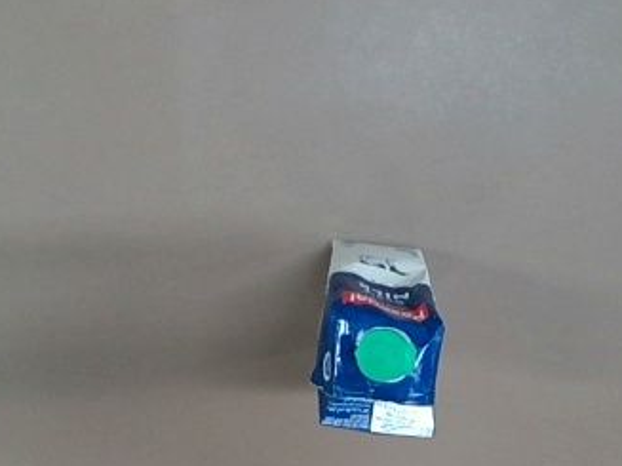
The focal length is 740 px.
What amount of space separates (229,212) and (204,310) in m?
0.088

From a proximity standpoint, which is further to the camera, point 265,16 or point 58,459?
point 58,459

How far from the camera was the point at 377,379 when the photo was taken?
0.429m

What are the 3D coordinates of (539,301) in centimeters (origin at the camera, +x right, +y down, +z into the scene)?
(19.4, 5.9, 62.2)

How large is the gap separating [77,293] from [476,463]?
0.380 meters

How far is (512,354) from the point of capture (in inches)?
24.80

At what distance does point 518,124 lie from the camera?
600 millimetres

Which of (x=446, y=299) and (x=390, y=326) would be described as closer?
(x=390, y=326)

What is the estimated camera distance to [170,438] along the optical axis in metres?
0.649

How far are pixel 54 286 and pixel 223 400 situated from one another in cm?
17.5

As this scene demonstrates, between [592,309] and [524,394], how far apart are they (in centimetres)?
9.4

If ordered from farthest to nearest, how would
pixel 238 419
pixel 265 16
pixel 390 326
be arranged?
pixel 238 419
pixel 265 16
pixel 390 326

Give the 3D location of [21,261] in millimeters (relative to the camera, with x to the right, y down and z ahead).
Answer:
(-246, 25, 627)

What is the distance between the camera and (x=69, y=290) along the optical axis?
0.630 m

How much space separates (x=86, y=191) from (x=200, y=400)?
0.671 ft

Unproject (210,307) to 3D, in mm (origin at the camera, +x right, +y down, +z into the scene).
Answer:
(-86, 64, 629)

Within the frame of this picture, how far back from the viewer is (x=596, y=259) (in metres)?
0.615

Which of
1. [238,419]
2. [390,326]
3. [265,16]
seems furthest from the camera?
[238,419]

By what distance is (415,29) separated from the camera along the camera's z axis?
590 mm

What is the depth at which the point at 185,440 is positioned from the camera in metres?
0.649

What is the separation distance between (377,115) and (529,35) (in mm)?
135

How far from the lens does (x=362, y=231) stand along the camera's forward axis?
2.024 feet

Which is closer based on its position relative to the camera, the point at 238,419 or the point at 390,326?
the point at 390,326
